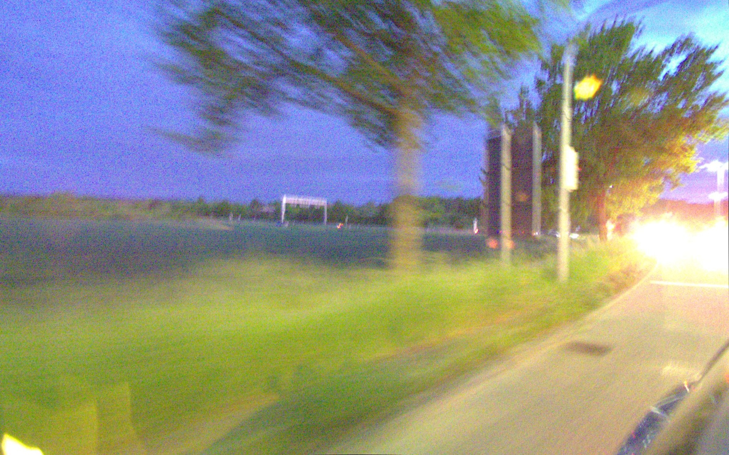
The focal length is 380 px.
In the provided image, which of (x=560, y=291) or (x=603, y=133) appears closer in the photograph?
(x=560, y=291)

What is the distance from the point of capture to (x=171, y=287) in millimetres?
15136

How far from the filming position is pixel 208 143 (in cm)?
695

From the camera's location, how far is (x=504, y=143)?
9.92 m

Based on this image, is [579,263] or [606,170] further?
[606,170]

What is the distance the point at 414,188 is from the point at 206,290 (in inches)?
463

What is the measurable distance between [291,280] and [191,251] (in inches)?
749

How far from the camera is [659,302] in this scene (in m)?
7.68

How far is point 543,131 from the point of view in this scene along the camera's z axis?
61.9ft

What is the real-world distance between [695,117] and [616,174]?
3641 mm

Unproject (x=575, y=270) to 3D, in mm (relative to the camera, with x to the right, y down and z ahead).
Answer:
(4930, 1056, 8619)

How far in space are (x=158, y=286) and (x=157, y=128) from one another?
1105 centimetres

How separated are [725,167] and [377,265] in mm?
61043

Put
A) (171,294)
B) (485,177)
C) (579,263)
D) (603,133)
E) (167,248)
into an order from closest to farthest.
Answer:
(579,263)
(485,177)
(171,294)
(603,133)
(167,248)

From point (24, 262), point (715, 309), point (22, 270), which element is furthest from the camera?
point (24, 262)

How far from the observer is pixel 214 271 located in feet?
65.9

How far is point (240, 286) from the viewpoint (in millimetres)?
16054

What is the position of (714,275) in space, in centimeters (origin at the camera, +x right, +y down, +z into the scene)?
(1139, 161, 1211)

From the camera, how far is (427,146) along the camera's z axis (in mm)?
9348

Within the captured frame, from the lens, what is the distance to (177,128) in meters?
6.60

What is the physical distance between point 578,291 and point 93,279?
1902 cm

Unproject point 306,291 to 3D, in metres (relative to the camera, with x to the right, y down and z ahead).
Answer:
(-2.09, 2.57, 14.76)

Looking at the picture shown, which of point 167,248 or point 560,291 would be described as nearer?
point 560,291
